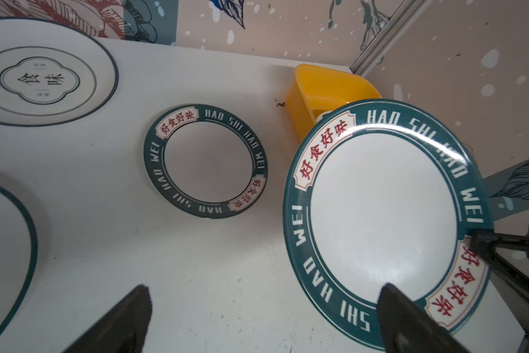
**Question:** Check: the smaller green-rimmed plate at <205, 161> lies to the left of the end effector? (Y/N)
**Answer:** Y

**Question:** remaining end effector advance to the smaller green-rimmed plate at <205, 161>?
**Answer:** ~10.0 inches

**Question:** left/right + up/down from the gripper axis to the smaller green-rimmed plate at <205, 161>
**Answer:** 3.2 inches left, then 2.8 inches down

